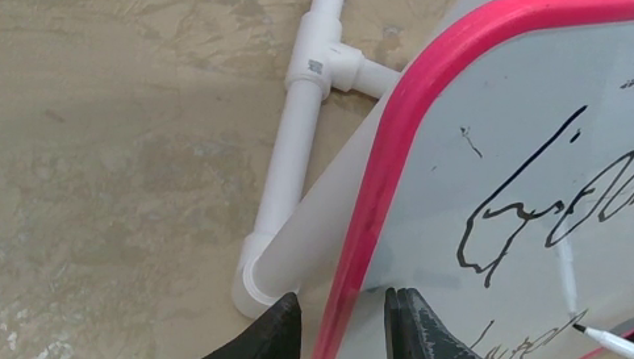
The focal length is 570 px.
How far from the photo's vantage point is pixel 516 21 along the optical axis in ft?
0.31

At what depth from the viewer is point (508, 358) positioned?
26.5 centimetres

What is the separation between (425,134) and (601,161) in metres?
0.07

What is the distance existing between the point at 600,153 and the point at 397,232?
63 millimetres

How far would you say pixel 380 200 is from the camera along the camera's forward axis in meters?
0.12

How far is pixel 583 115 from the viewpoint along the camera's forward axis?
126mm

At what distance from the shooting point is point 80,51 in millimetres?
404

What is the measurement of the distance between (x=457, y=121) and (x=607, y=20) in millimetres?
34

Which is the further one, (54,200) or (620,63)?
(54,200)

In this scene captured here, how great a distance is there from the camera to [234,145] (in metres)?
0.41

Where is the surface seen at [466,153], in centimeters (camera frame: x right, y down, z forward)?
(3.2, -0.5, 11.6)

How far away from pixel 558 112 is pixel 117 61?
35.0 cm

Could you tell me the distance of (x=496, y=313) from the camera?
0.667ft

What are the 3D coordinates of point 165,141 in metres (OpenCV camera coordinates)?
(-0.099, -0.025, 0.391)

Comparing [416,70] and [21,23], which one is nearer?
[416,70]

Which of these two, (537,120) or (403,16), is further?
(403,16)

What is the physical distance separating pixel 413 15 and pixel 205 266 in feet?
1.00

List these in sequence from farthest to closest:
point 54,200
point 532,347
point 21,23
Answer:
point 21,23, point 54,200, point 532,347

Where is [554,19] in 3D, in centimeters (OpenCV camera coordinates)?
(4.2, -2.8, 9.6)

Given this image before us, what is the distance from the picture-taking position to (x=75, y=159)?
14.48 inches

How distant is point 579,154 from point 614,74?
1.05 inches

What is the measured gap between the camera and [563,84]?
0.11 m

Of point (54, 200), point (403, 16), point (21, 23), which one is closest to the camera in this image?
point (54, 200)
